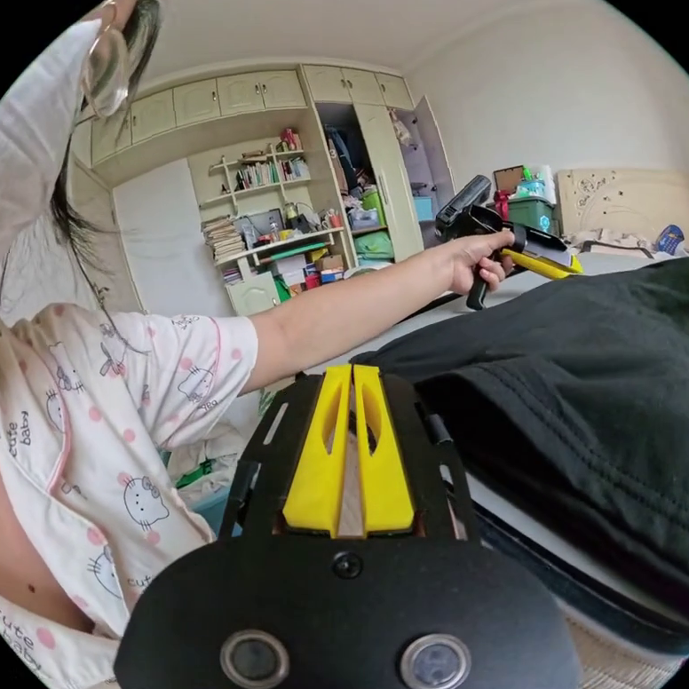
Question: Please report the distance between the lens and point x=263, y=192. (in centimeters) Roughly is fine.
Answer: 284 cm

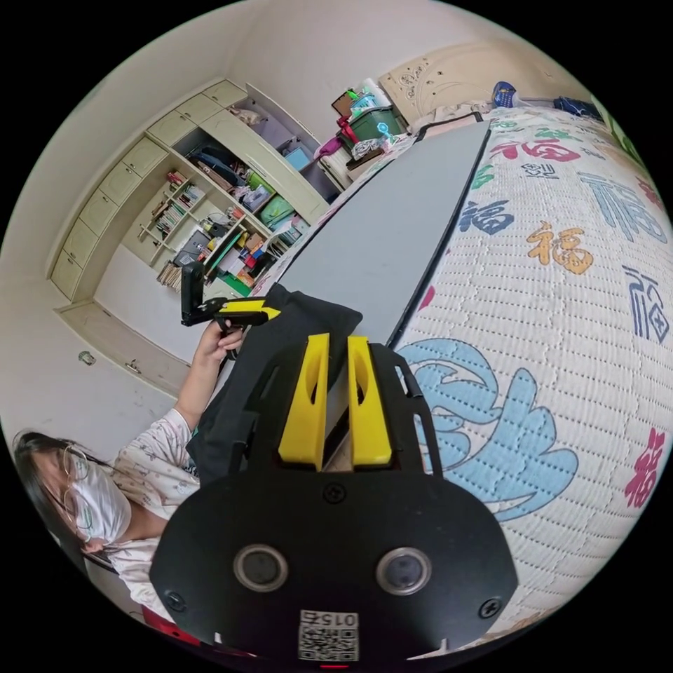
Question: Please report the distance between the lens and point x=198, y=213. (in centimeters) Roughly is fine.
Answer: 235 cm

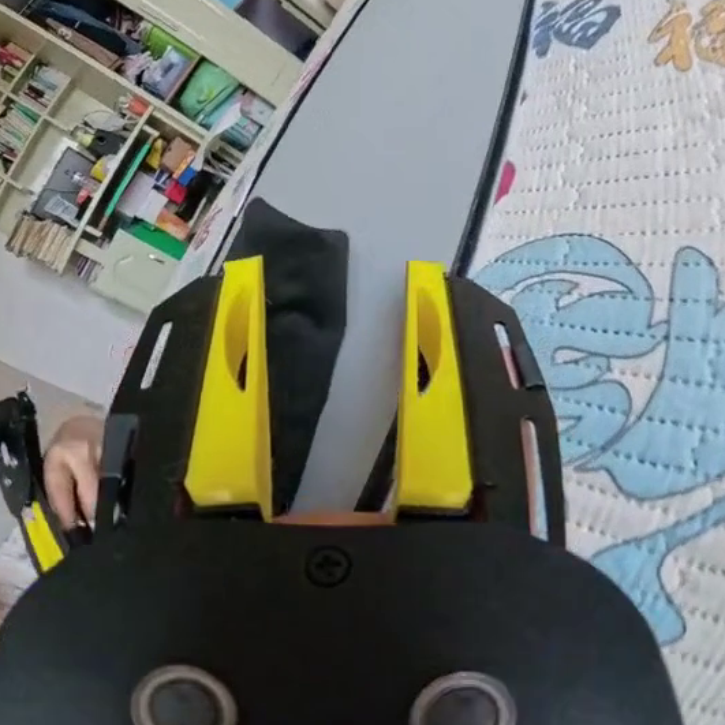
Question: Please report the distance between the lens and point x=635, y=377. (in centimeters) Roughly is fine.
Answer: 14 cm

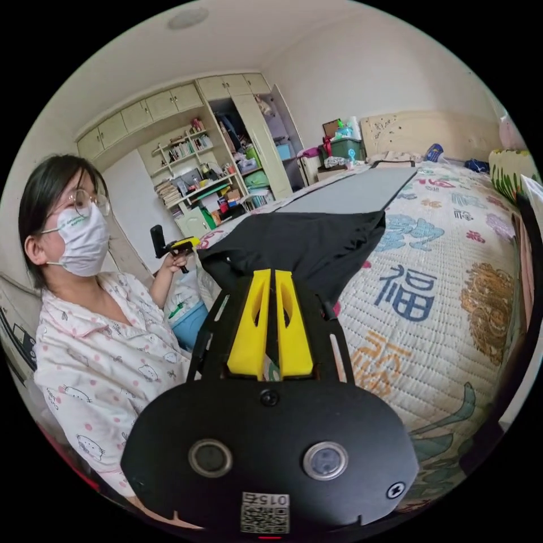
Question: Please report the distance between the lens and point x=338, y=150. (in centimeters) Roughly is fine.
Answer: 194 cm

